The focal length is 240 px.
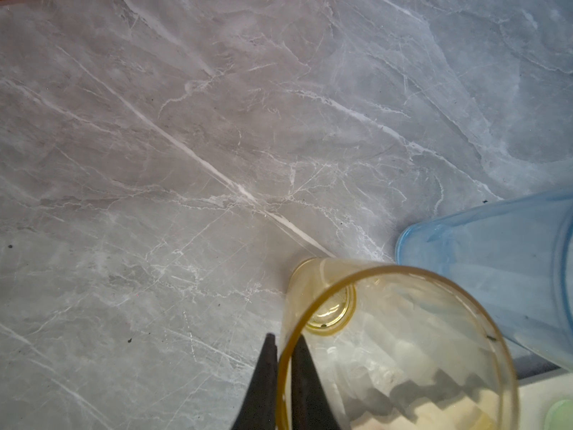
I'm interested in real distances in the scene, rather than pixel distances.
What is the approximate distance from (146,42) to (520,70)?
0.38m

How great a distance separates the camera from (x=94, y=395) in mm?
202

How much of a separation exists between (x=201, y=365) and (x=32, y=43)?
1.027 ft

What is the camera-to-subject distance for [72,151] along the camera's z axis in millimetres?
214

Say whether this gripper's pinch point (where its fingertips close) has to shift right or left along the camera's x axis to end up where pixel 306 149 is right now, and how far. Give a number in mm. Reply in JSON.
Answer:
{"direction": "right", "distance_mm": 20}

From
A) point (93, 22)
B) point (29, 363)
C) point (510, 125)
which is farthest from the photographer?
point (510, 125)

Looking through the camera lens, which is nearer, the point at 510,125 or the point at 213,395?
the point at 213,395

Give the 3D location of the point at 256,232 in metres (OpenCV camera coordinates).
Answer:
(-0.028, 0.014, 0.222)

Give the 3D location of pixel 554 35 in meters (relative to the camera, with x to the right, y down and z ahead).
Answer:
(0.291, -0.182, 0.261)

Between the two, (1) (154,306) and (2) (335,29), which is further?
(2) (335,29)

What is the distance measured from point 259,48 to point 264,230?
16.6 centimetres

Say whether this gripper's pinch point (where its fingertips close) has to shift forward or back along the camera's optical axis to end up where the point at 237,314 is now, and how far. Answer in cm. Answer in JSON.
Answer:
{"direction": "forward", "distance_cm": 12.0}

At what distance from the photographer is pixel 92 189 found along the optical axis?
0.21 meters

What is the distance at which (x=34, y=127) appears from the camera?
0.21 metres

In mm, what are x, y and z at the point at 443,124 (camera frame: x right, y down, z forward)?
(159, -86, 243)

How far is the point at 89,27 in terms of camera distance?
223mm

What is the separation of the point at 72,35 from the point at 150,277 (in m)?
0.22

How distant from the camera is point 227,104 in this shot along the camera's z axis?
0.747 feet

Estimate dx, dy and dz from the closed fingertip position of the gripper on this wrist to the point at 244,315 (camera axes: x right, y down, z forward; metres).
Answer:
(-0.037, 0.034, 0.121)

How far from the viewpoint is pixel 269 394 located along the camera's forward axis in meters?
0.07

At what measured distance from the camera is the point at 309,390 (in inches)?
2.63

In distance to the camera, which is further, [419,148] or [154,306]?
[419,148]

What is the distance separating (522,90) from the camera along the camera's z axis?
9.96 inches

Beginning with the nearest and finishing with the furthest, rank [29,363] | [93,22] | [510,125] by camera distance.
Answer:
[29,363]
[93,22]
[510,125]

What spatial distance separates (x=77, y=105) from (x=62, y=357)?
8.06 inches

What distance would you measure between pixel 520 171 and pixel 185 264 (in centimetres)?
34.0

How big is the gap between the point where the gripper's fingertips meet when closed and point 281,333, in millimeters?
122
